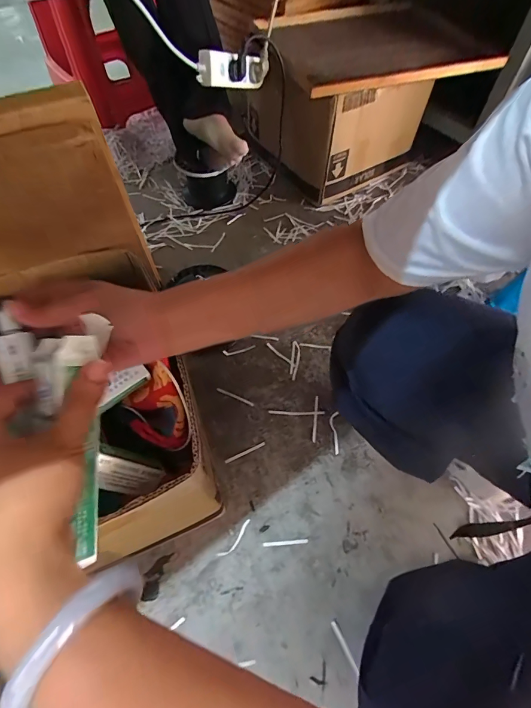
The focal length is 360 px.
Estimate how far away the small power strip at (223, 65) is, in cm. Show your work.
Edge pixels: (198, 68), (269, 64)
Real size: about 14.1 cm
Size in the image = sqrt((269 - 198)^2 + (68 - 64)^2) = 71 px
Distance from the camera = focal length * real size / size in the image = 360 * 14.1 / 71 = 71.5 cm
